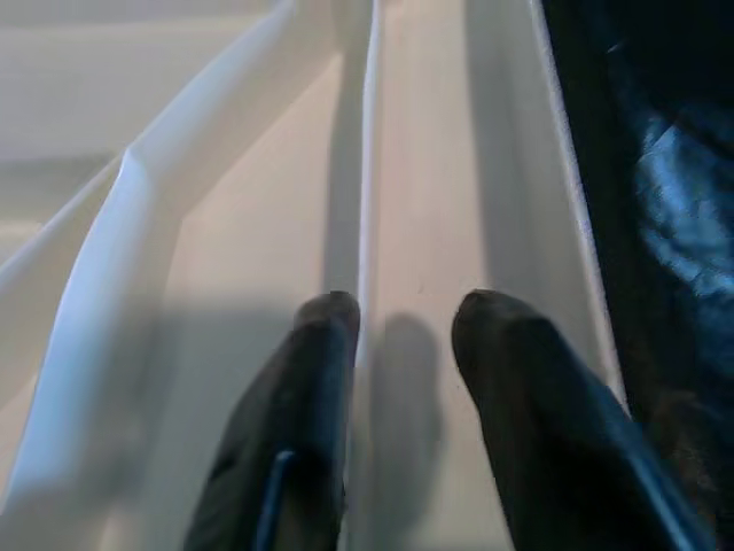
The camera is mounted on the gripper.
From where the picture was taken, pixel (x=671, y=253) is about 11.8 centimetres away.
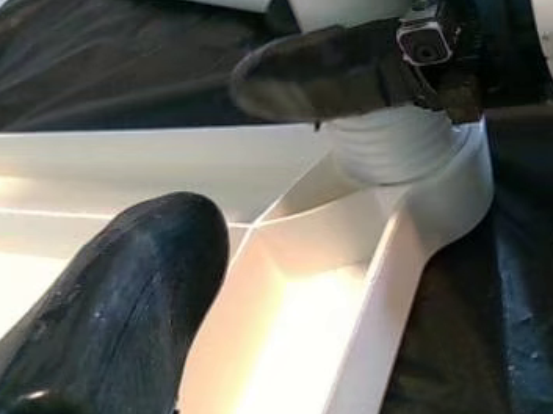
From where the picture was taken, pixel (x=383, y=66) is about 16.3 centimetres away.
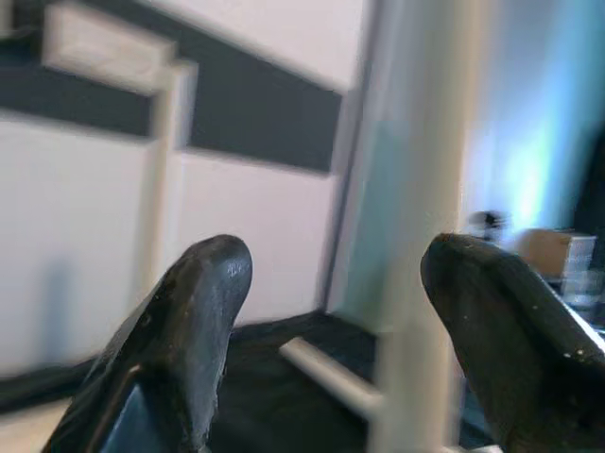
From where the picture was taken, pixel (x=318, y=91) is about 85.2 centimetres away.
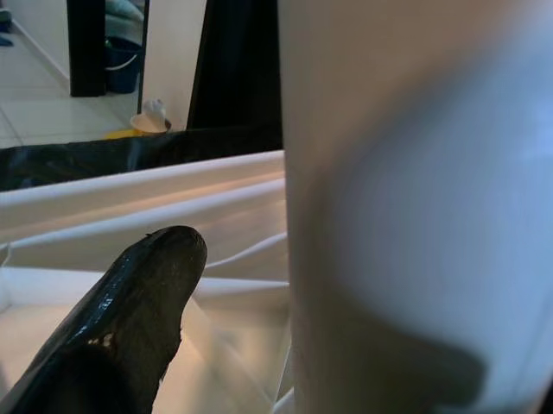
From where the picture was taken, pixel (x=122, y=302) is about 6.3 centimetres away.
